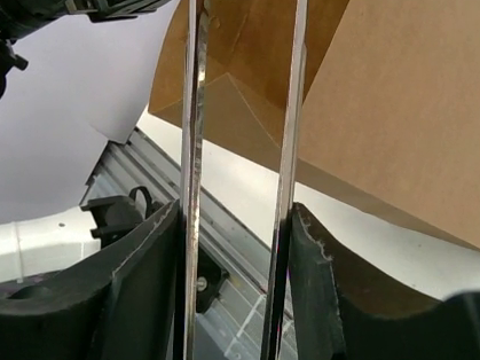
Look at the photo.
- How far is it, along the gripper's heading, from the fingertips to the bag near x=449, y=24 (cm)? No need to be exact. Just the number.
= 12
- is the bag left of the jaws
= No.
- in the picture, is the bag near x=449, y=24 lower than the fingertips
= No.
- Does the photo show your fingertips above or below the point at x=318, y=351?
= Above.
